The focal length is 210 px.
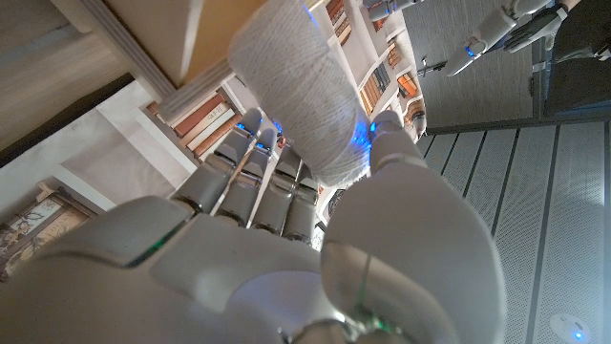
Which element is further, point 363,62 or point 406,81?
point 406,81

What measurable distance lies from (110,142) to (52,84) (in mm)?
129

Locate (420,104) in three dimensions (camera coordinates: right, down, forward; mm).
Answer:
(599, -337, 1065)

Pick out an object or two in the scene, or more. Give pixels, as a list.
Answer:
- string (305,105)

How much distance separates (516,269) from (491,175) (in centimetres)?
68.1

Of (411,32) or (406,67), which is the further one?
(411,32)

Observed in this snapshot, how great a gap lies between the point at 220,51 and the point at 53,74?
255 mm

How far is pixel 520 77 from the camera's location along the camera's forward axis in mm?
1496

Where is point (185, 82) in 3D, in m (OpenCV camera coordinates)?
(-0.069, -0.052, 0.126)

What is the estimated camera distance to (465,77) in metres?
1.702

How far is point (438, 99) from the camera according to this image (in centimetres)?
193.8

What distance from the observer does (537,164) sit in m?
1.415

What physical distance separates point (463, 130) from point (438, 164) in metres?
0.430

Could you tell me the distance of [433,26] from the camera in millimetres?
1620

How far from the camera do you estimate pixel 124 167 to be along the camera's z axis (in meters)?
0.393

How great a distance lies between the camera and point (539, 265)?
3.527ft

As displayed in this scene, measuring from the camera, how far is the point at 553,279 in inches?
40.04

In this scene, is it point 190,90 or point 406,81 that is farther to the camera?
point 406,81
